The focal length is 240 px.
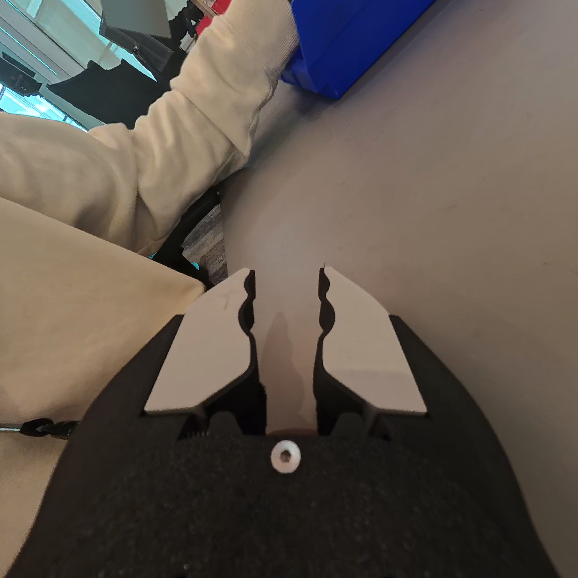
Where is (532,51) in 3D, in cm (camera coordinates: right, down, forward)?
(16.8, -16.4, 16.8)

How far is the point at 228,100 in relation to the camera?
11.76 inches

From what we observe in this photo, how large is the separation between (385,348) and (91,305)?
27.5 centimetres

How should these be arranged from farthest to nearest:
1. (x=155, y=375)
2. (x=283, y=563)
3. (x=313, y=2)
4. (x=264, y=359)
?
(x=313, y=2) → (x=264, y=359) → (x=155, y=375) → (x=283, y=563)

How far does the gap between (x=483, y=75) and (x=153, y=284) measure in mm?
357

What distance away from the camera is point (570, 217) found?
0.381 ft

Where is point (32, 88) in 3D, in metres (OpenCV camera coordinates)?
(-2.668, -2.085, 2.524)

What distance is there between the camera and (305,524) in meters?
0.041

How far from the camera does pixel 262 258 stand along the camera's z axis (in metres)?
0.256

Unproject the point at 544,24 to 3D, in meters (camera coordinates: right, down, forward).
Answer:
(0.181, -0.187, 0.172)

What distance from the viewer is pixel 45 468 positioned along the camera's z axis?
18.3 cm

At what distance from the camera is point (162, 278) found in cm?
28.9

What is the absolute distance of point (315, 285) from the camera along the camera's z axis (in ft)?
0.637

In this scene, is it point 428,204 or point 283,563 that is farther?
point 428,204

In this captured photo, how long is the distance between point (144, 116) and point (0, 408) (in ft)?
1.150

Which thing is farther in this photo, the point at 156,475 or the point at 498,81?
the point at 498,81

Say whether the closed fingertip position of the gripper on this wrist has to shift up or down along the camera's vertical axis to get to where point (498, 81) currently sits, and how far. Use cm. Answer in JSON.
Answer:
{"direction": "up", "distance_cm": 13.9}

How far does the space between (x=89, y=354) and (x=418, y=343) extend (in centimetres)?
27.1

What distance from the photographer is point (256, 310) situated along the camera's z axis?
0.225 meters

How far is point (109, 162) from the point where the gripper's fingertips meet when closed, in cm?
30.8

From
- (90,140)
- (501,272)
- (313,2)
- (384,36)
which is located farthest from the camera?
(90,140)

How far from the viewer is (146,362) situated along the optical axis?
73 mm

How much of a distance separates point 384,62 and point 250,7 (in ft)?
0.517

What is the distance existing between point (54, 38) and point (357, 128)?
5608 mm

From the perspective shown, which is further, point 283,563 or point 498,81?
point 498,81

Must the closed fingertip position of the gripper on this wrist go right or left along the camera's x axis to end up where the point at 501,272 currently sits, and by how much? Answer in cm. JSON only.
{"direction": "right", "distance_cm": 10.9}

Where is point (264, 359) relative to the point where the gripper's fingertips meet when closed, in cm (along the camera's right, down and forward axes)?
(-1.9, 6.6, 5.0)
